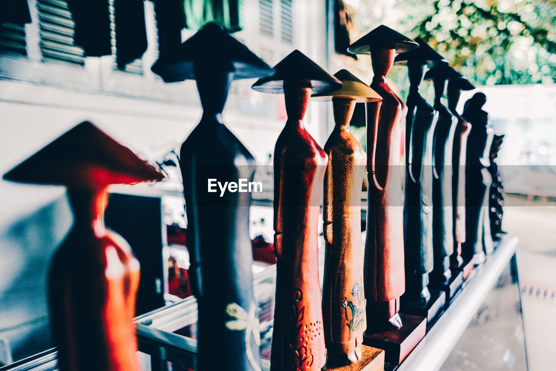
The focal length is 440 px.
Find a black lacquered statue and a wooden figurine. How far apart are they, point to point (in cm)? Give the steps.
Black lacquered statue: at (418, 176), depth ≈ 42.8 cm
Wooden figurine: at (384, 204), depth ≈ 37.3 cm
Difference across the image ≈ 5.2 cm
Depth difference = 42.8 − 37.3 = 5.5 cm
Distance = √(difference across the image² + depth difference²) = √(5.2² + 5.5²) = 7.6 cm
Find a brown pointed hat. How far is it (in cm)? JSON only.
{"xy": [83, 162], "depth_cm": 24.1}
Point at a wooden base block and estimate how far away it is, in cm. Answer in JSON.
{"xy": [398, 338], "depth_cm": 37.7}
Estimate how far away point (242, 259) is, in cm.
28.2
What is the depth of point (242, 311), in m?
0.285
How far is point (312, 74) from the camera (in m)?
0.284
